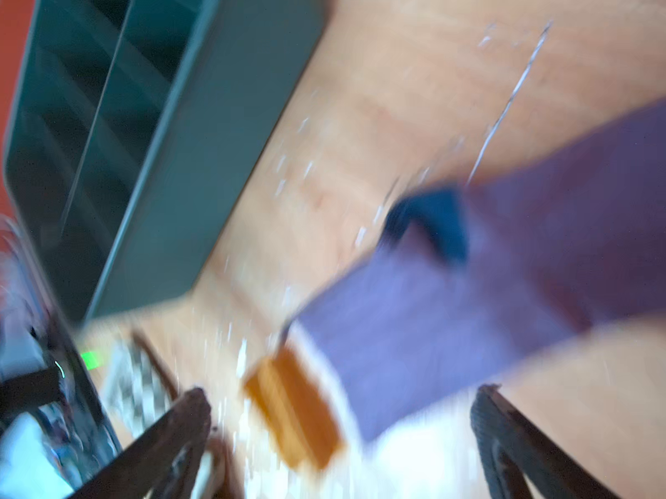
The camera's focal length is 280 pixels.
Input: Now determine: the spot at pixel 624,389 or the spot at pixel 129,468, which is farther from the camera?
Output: The spot at pixel 624,389.
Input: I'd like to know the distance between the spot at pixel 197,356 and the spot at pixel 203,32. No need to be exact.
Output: 0.25 m.
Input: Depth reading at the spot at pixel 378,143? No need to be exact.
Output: 0.18 m.
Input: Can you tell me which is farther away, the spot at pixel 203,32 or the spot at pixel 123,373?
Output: The spot at pixel 123,373.
